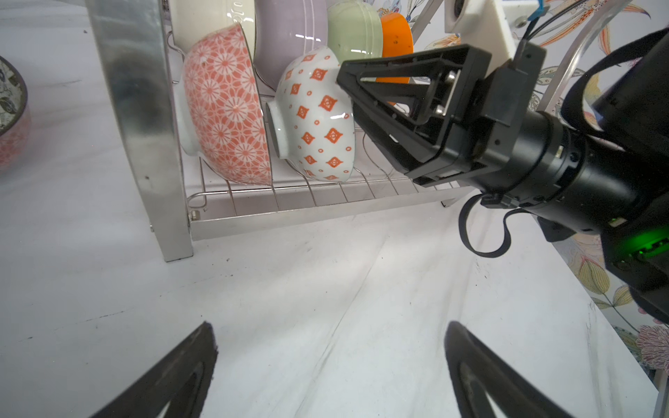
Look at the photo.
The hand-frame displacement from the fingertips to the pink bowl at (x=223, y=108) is 0.064m left, 0.071m up and 0.093m forward.
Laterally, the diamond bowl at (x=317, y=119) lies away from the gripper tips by 0.008m left.
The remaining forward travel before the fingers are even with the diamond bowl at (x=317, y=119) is 0.130m.
